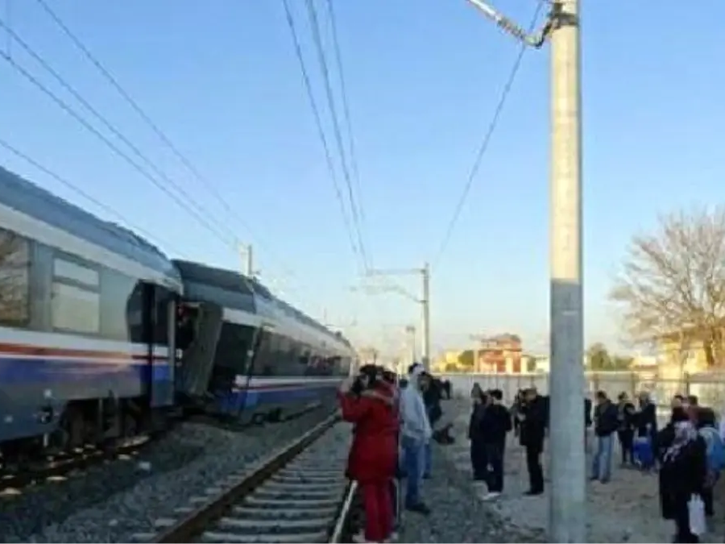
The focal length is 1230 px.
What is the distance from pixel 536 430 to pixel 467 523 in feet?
14.8

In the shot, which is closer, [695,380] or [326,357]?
[695,380]

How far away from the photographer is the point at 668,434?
51.4ft

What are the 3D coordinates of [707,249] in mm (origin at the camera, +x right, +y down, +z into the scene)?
(14415, -942, 51178)

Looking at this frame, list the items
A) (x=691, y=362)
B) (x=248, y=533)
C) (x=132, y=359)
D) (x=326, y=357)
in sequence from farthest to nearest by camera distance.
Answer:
(x=691, y=362)
(x=326, y=357)
(x=132, y=359)
(x=248, y=533)

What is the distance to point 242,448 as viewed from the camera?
84.5 feet

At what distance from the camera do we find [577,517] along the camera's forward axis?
10033mm

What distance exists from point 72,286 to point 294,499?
153 inches

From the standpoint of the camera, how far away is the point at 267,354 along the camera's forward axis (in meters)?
30.4

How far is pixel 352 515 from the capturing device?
13.4m

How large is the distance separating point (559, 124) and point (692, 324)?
42800 mm

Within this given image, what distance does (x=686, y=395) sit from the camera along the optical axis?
21707 mm

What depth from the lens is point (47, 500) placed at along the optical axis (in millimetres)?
14334

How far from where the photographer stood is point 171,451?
23.1m

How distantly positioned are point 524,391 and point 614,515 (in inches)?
200

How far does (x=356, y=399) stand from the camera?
10.7m

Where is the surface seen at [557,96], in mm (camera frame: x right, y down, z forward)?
(1640, -1475, 10325)

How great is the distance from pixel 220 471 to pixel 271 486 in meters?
2.50

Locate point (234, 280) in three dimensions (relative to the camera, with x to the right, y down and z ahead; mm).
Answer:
(-2901, 182, 27983)

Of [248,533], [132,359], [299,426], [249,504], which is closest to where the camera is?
[248,533]

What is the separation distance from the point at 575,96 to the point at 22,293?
6313 millimetres

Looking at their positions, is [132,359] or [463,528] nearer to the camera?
[463,528]
